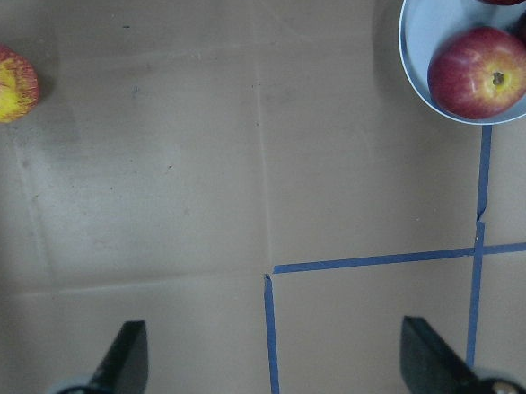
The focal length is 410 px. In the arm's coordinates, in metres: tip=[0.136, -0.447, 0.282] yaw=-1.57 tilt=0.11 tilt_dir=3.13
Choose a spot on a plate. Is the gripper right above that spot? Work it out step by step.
Plate: pixel (439, 10)
Where the gripper would land: (253, 178)
Error right in the image: about 0.177 m
Error up in the image: about 0.163 m
Image right, in the arm's axes = (cos(yaw), sin(yaw)) = (cos(-1.57), sin(-1.57)) = (0.001, -1.000)
Image up, in the arm's axes = (-sin(yaw), cos(yaw)) = (1.000, 0.001)
Move = error right * image right + error up * image up = 0.177 * (0.001, -1.000) + 0.163 * (1.000, 0.001) = (0.163, -0.177) m
Target = tip + move = (0.136, -0.447) + (0.163, -0.177) = (0.299, -0.624) m
Length of the move = sqrt(0.163^2 + (-0.177)^2) = 0.241 m
Lined up (within 0.02 m)? 0.241 >= 0.02, so no
